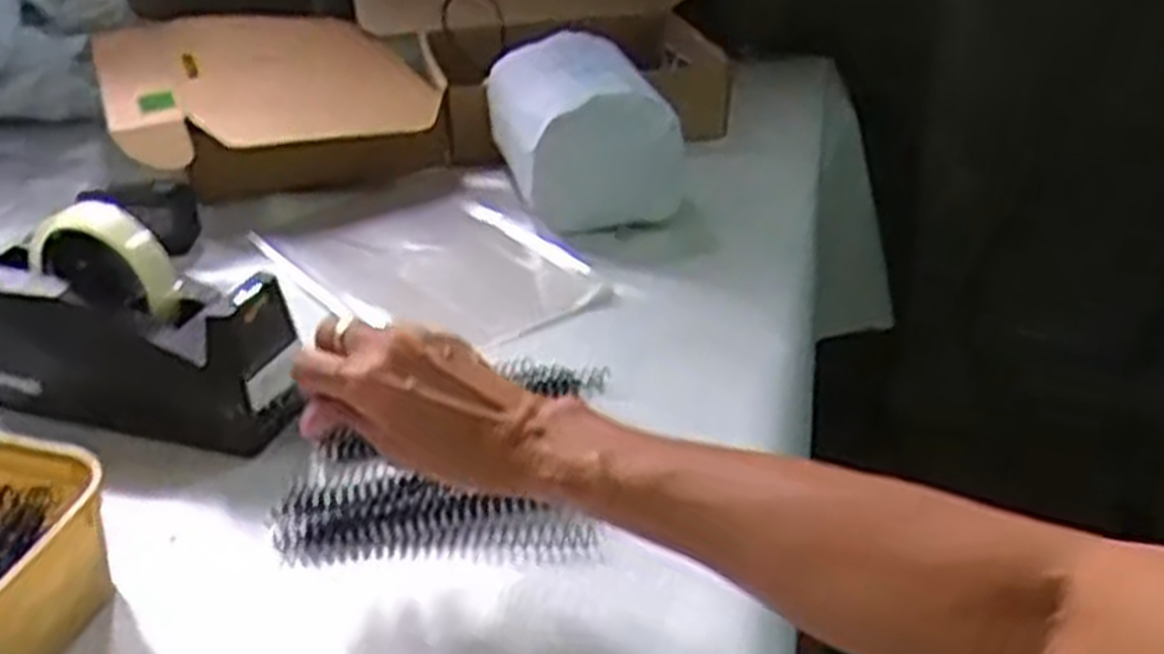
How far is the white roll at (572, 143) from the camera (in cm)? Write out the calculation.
Endpoints: (583, 31), (583, 232)
Physical span: about 16.7 cm
Span in pixels = 232 - 31 = 201 px
Focal length: about 1110 px
Depth = focal length * physical span / span in pixels = 1110 * 16.7 / 201 = 92.2 cm
